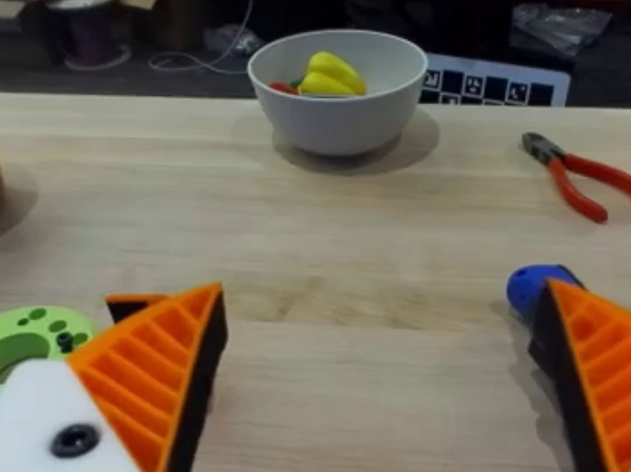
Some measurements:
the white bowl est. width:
13.0 centimetres
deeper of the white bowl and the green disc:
the white bowl
